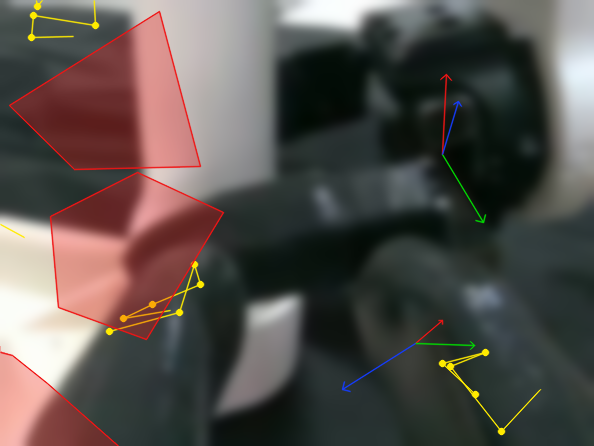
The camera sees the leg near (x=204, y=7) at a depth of fifteen centimetres.
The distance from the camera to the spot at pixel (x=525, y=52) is sixteen centimetres.
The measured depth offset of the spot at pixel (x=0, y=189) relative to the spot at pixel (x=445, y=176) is fourteen centimetres.
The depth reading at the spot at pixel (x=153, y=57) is fifteen centimetres.
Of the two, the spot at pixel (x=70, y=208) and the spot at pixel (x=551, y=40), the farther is the spot at pixel (x=70, y=208).
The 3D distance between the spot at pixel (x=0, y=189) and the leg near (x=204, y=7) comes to nineteen centimetres.
